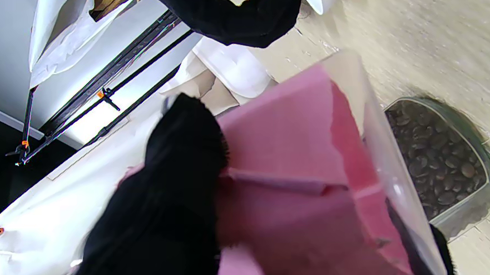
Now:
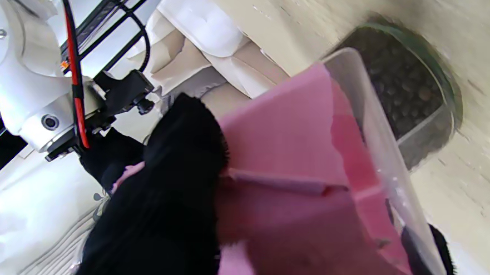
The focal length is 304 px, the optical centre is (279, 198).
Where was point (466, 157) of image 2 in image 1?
out of view
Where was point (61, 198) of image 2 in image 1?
[83, 222]
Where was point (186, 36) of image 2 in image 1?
[216, 76]
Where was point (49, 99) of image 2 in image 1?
moved
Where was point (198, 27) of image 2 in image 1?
[229, 68]
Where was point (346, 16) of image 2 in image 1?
[387, 85]
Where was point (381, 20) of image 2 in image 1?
[423, 95]
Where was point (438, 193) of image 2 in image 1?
[467, 253]
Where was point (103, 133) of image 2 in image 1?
hidden
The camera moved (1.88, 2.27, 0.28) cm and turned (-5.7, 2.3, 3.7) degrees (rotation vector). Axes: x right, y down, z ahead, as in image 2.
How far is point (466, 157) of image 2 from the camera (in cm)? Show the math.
In image 1: out of view, so can't triangulate
Depth ≈ 26.2 cm
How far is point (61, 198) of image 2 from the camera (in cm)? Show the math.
In image 1: (83, 222)
Lens distortion: small
Without the rotation = (83, 222) rotated by (5.7, -2.3, -3.7) degrees = (67, 205)
Parallax in y = 205 - 198 = 7 px, too small to triangulate
Depth ≈ 91.6 cm
